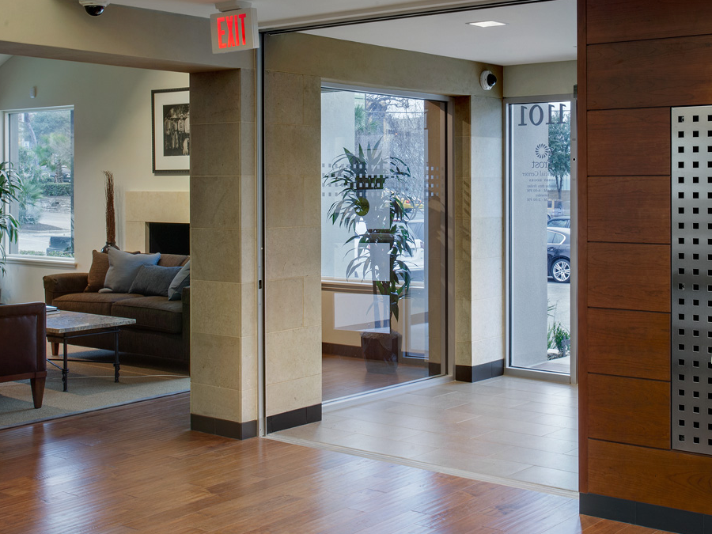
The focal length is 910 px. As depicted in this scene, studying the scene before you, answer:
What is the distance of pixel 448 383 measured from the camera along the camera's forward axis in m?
7.38

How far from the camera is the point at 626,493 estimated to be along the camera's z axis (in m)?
4.04

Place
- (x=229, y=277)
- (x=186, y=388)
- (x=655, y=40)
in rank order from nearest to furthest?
(x=655, y=40), (x=229, y=277), (x=186, y=388)

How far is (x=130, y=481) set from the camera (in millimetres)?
4867

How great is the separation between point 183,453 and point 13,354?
1.72 m

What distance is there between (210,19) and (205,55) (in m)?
0.24

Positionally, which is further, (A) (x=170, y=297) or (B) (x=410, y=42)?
(A) (x=170, y=297)

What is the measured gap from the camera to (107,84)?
9.94 meters

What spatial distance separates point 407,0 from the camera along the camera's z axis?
15.3 ft

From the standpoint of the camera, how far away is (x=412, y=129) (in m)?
7.01

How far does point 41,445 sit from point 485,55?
13.5 ft

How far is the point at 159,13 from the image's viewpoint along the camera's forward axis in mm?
5121

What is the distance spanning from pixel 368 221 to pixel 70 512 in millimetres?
3085

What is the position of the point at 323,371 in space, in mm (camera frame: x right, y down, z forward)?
(-231, 763, 6728)

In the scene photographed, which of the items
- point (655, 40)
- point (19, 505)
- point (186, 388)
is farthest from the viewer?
point (186, 388)

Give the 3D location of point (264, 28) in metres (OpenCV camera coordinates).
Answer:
(-0.55, -1.44, 5.50)

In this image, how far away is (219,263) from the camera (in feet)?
18.7

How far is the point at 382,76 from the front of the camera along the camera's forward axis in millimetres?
6473

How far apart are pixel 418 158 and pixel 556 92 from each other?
1.27 meters

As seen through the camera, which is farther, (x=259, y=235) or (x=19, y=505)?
(x=259, y=235)

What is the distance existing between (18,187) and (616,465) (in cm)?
922

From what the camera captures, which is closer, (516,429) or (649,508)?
(649,508)

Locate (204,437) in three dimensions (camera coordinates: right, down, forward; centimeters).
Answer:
(-94, 106, 578)
